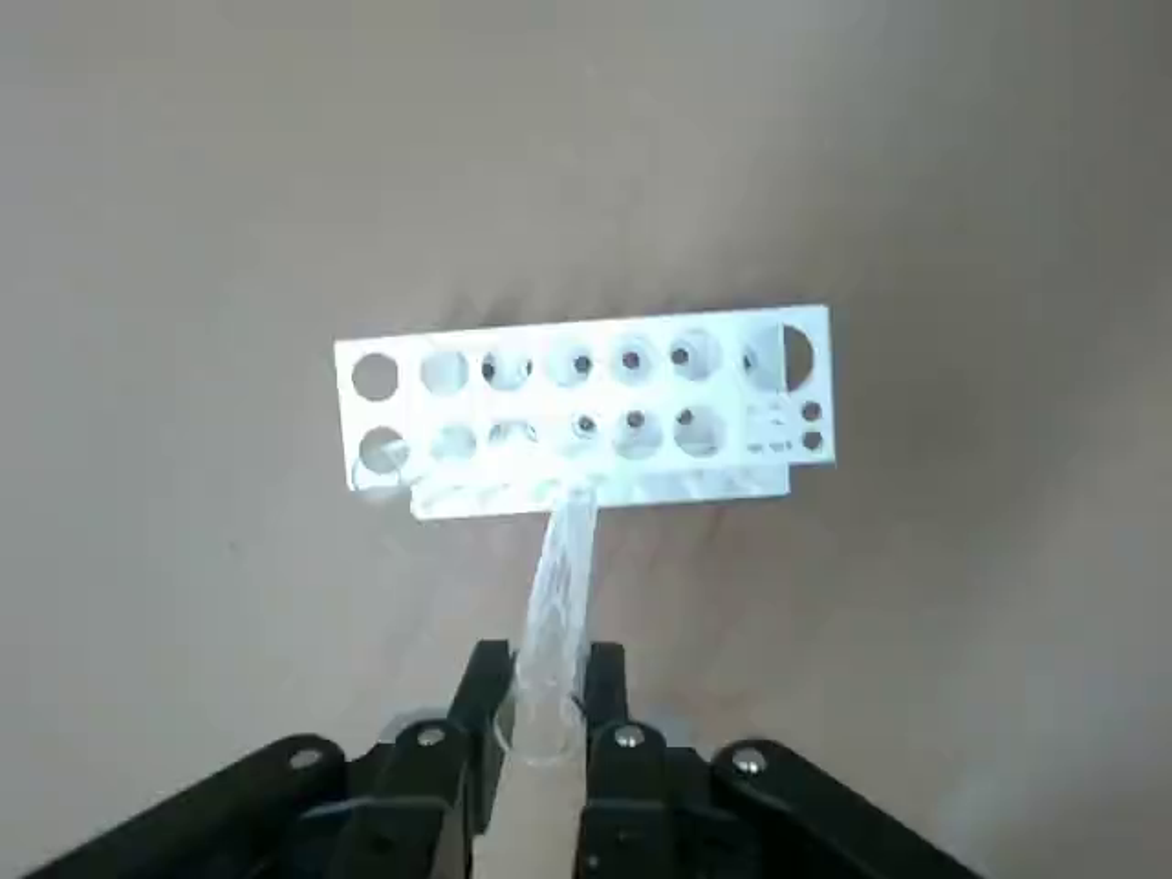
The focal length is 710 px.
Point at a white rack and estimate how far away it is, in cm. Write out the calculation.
Position in the image: (586, 403)
Opposite edges: (341, 433), (832, 397)
Apparent size = √((832 - 341)² + (433 - 397)²) = 492 px
Actual size ≈ 21.7 cm
Depth = focal length · actual size / apparent size = 710 · 21.7 / 492 = 31.3 cm
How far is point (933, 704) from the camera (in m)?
0.419
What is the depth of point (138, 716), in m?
0.450
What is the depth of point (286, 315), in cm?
41.4
